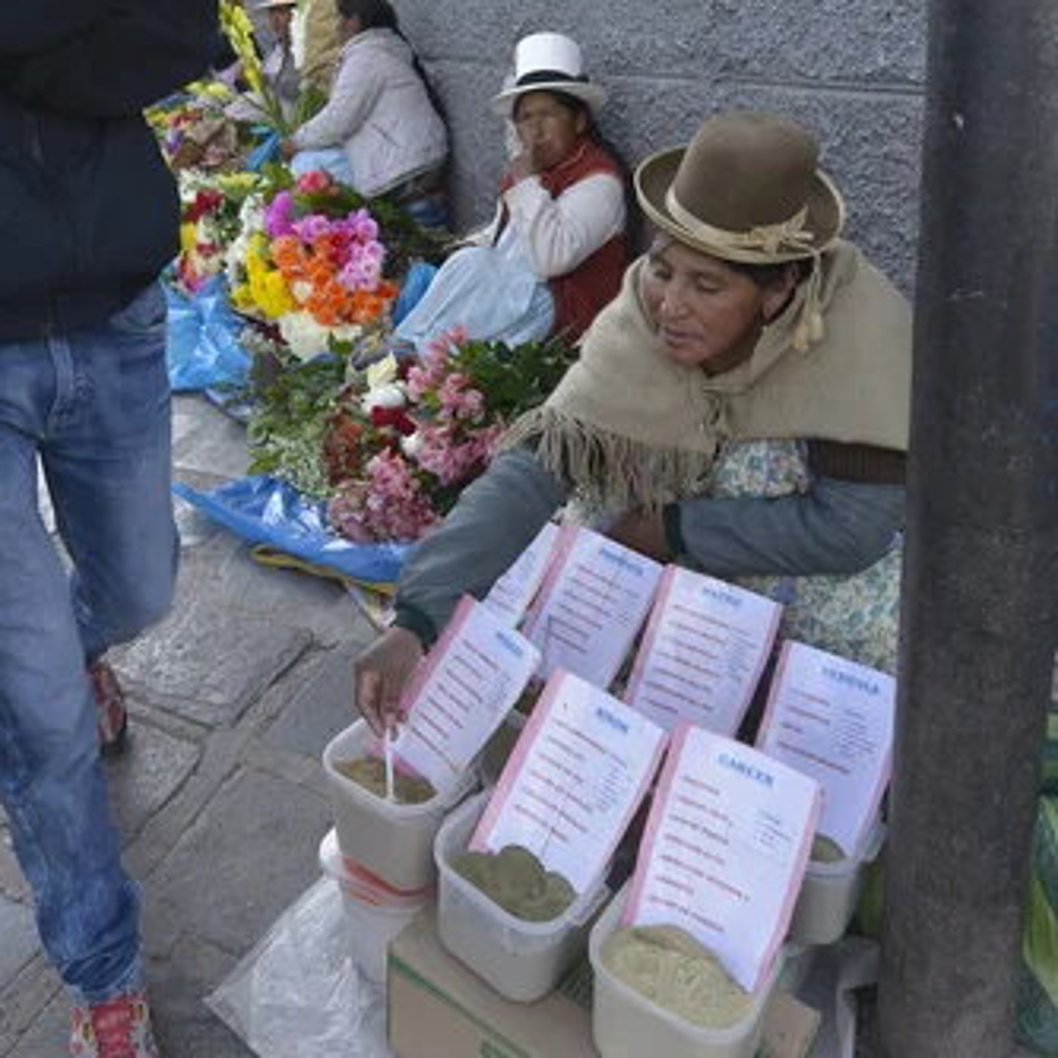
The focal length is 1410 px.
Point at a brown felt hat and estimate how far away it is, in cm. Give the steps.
Location: (745, 191)
Edge pixels: (638, 175), (844, 204)
Apparent size = √((844 − 638)² + (204 − 175)²) = 208 px
Real size ≈ 25.7 cm
Distance = focal length × real size / apparent size = 1410 × 25.7 / 208 = 174.2 cm
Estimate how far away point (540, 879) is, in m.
1.499
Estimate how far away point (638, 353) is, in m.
1.893
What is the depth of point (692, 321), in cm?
182.3
